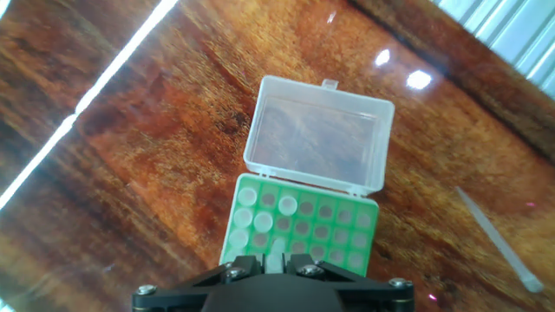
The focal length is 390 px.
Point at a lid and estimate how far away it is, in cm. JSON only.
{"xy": [318, 139], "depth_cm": 41.9}
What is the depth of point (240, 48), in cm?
47.1
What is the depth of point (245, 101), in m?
0.471
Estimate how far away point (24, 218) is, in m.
0.470
